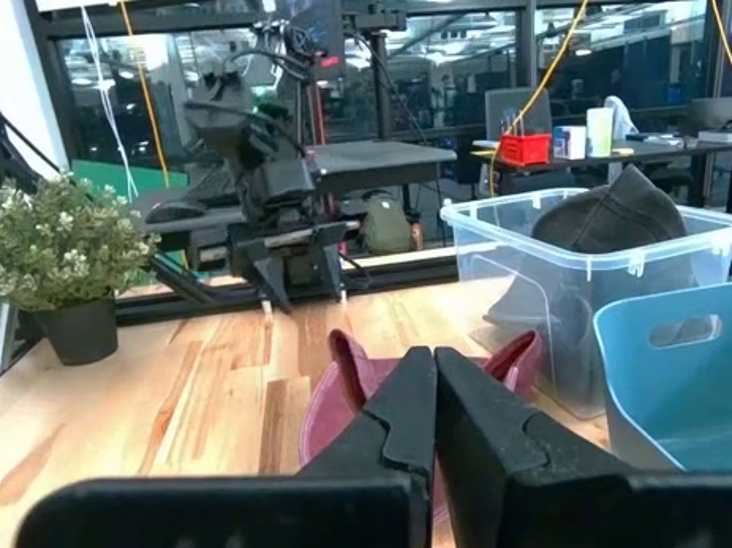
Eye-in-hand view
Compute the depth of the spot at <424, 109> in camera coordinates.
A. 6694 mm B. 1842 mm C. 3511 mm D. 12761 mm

C

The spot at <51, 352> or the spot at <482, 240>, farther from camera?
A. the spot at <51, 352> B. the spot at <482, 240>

A

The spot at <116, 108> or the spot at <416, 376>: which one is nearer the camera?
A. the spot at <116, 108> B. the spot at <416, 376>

B

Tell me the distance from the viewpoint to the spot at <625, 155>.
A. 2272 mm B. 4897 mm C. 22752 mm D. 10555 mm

A

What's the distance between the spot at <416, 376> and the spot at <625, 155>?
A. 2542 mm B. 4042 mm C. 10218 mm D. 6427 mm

A

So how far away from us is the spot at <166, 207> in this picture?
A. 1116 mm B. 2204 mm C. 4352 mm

A

